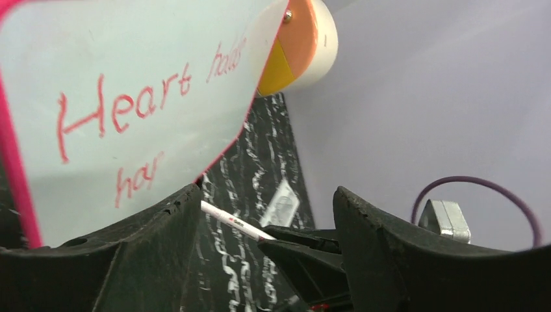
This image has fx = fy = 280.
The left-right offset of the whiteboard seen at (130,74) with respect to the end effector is four inches left.
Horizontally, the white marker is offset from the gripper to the left.
